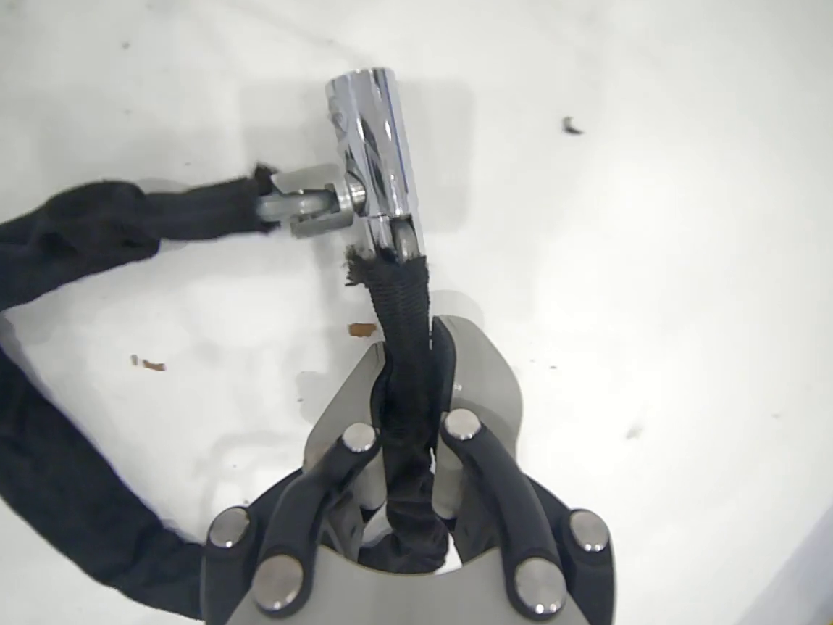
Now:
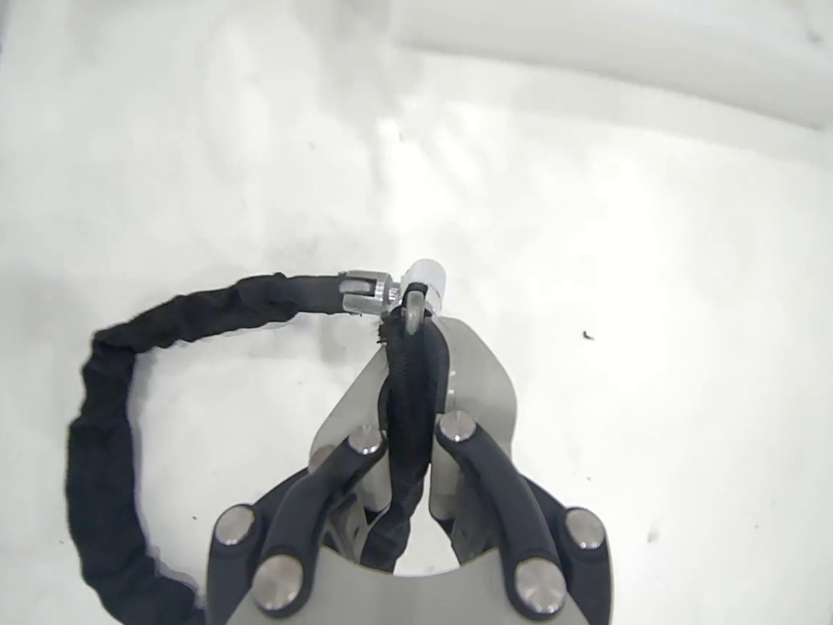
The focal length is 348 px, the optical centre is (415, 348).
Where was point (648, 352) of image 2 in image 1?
[677, 166]
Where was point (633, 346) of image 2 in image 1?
[651, 155]
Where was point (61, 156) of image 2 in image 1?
out of view
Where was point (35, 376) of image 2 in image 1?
out of view
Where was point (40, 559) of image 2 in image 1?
out of view
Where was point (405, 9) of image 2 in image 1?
out of view
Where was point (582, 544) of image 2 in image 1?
on the gripper
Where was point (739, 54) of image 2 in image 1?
out of view
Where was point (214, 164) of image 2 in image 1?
out of view
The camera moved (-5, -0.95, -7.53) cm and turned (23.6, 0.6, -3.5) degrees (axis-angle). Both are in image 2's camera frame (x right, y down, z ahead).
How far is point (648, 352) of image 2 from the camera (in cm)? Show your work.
Match in image 1: (677, 166)
Lens distortion: too large to triangulate
Depth by eye ≈ 20.0 cm
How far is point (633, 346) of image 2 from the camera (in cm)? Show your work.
Match in image 1: (651, 155)
Lens distortion: too large to triangulate
Depth by eye ≈ 19.9 cm
